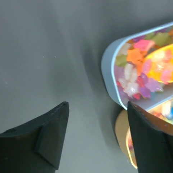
true distance pixel (x=26, y=15) to pixel (x=146, y=141)	17.4 cm
depth to pixel (x=74, y=78)	19.3 cm
point-to-point distance pixel (x=74, y=78)–pixel (x=87, y=60)	3.0 cm
straight-line distance pixel (x=55, y=166) to pixel (x=107, y=119)	12.9 cm
pixel (x=130, y=73) compared to pixel (x=146, y=141), nearer	pixel (x=146, y=141)
lens-to-pixel (x=55, y=166) distance	10.6 cm
